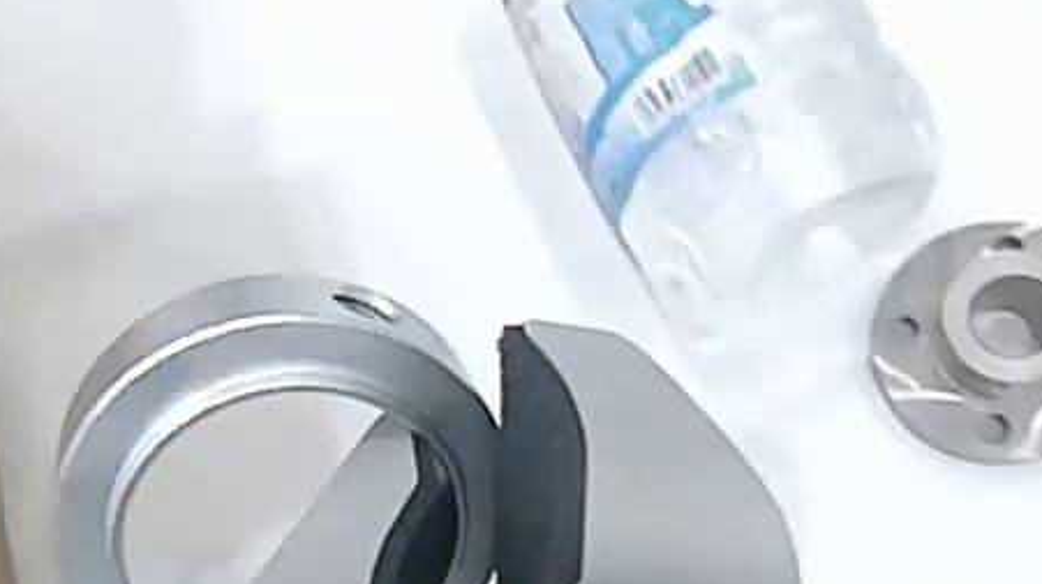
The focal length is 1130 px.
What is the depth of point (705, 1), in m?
0.244
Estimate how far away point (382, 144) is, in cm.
31.4
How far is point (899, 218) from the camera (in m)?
0.262
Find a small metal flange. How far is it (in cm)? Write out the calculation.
Pixel: (1006, 324)
Edge pixels: (1001, 222), (1001, 465)
Size in the image = 465 − 222 = 243 px
Physical size ≈ 5.4 cm
Depth = focal length × physical size / size in the image = 1130 × 5.4 / 243 = 25.1 cm
